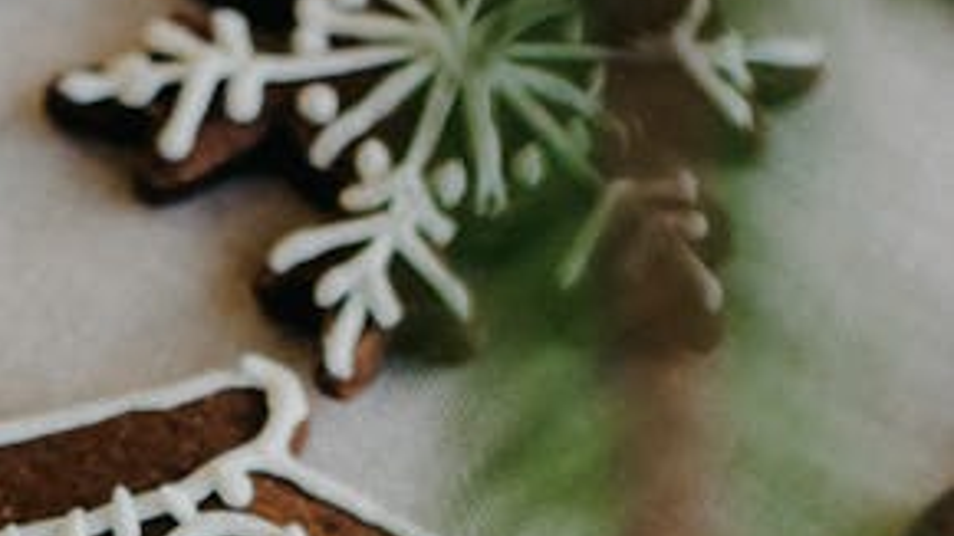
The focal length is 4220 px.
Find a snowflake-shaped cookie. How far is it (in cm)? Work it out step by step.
Pixel: (432, 100)
Opposite edges: (70, 73), (748, 139)
Apparent size = √((748 − 70)² + (139 − 73)²) = 681 px
Physical size ≈ 6.3 cm
Depth = focal length × physical size ÷ apparent size = 4220 × 6.3 ÷ 681 = 39.0 cm
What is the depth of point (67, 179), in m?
0.395
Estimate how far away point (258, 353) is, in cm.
38.7
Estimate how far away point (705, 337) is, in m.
0.264
